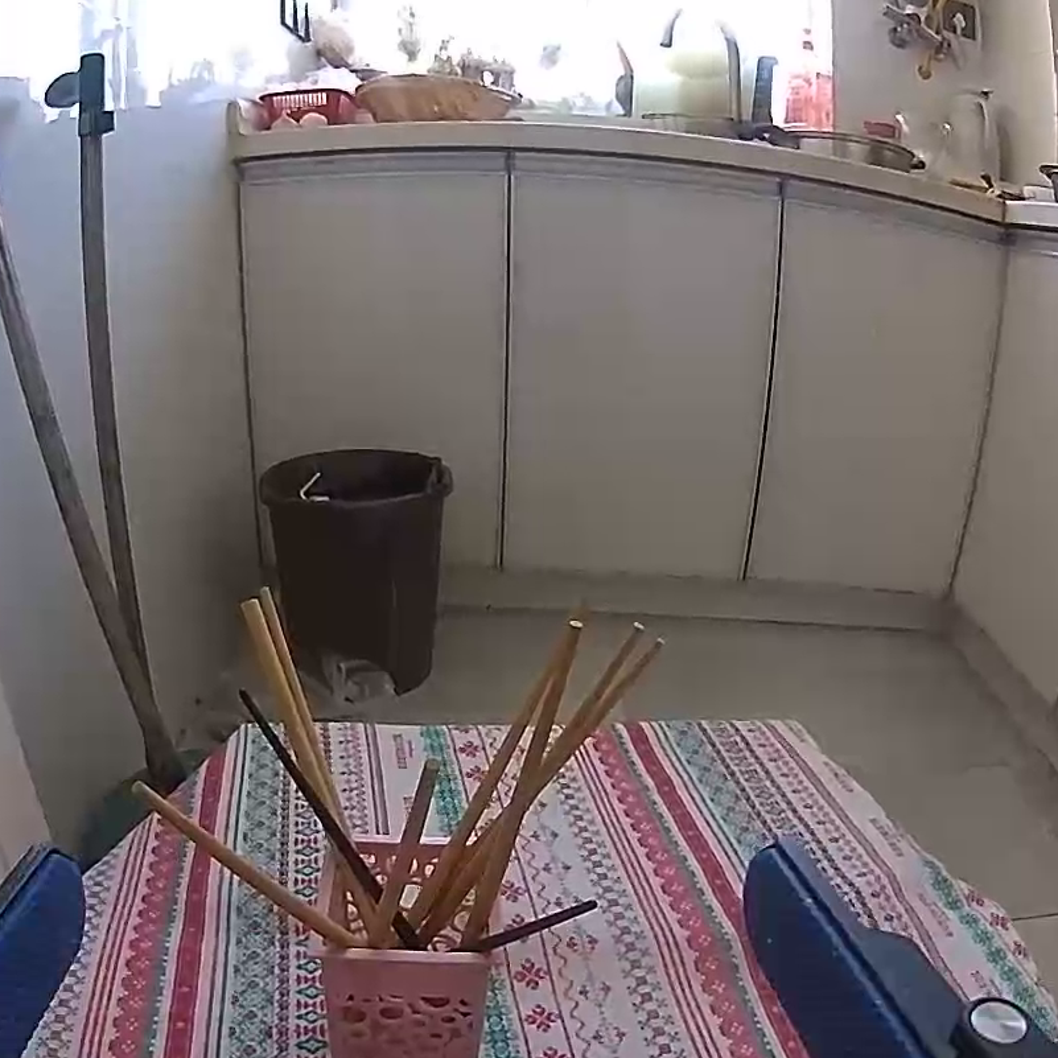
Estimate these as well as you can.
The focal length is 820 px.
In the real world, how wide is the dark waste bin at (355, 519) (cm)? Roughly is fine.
22 cm.
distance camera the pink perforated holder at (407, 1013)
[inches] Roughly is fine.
13 in.
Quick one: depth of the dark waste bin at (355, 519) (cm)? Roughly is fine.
100 cm.
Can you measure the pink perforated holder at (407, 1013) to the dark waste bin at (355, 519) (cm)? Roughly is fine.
74 cm.
